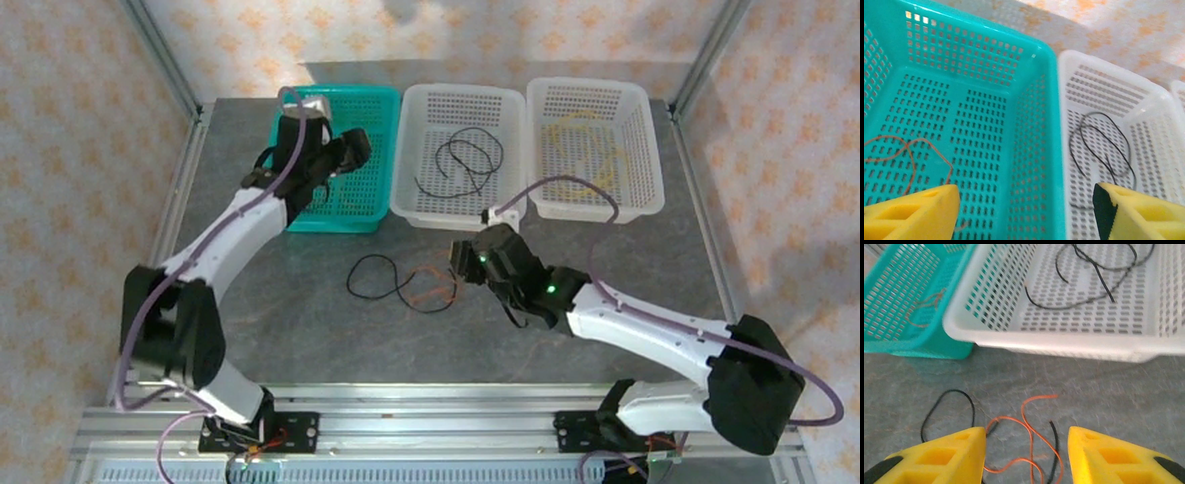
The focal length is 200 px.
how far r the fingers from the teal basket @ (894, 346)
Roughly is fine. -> approx. 218 mm
